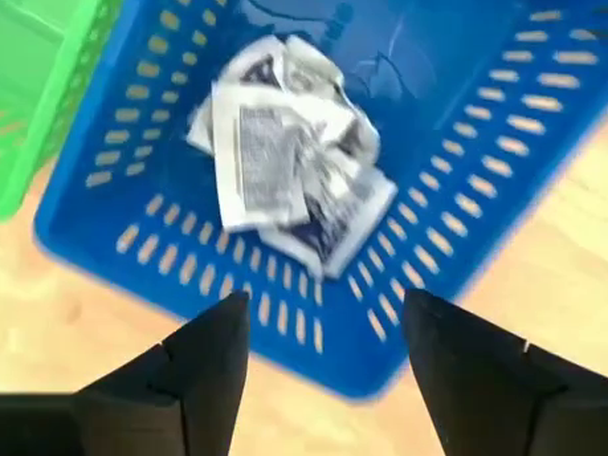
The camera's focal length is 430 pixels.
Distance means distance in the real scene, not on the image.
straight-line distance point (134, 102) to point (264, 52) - 2 in
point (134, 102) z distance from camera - 5 in
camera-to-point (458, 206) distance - 5 in
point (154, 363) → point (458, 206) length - 4 in
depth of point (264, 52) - 6 in
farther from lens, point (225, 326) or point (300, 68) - point (300, 68)
